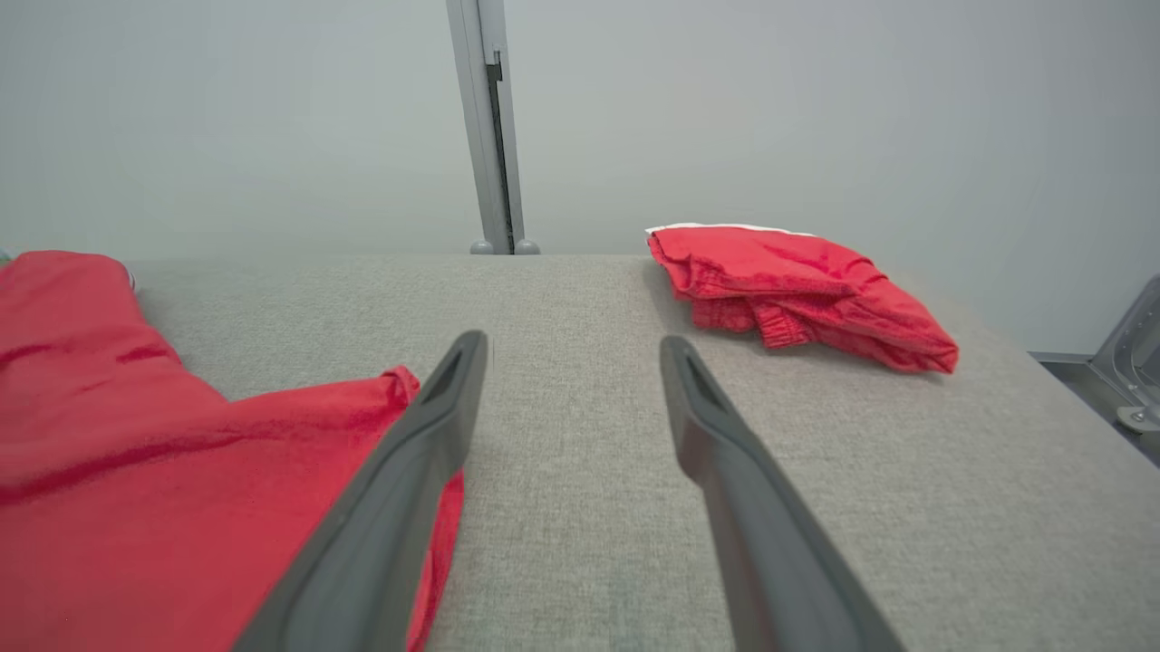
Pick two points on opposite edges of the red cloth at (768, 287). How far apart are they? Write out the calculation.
Physical size: about 14.6 cm
Edge pixels: (666, 270), (932, 316)
Size in pixels = sqrt((932 - 666)^2 + (316 - 270)^2) = 270 px
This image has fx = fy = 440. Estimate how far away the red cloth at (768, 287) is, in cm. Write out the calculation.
Depth = focal length * physical size / size in pixels = 440 * 14.6 / 270 = 23.8 cm
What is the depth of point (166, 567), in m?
0.146
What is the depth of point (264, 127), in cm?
60.5
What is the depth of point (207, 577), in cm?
14.4
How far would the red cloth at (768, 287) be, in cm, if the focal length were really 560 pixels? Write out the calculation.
Depth = focal length * physical size / size in pixels = 560 * 14.6 / 270 = 30.3 cm
